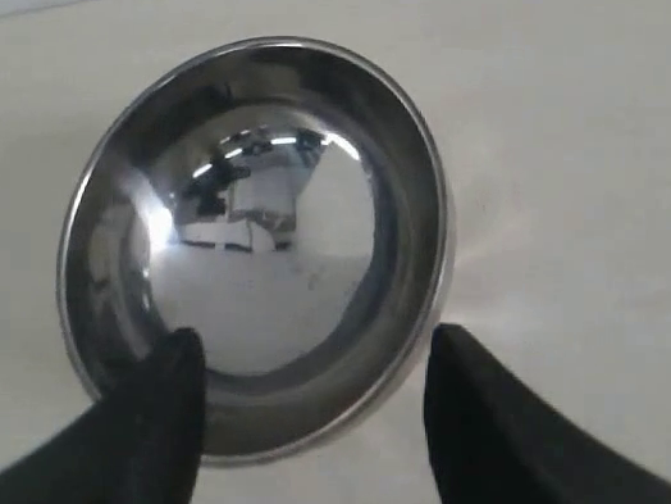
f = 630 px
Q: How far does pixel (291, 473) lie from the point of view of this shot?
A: 240 millimetres
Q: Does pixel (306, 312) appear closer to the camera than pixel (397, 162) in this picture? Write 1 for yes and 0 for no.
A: 0
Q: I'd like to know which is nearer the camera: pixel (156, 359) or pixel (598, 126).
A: pixel (156, 359)
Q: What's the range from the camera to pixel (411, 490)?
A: 225 millimetres
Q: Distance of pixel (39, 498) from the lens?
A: 67 millimetres
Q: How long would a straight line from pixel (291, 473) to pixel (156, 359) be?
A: 153 millimetres
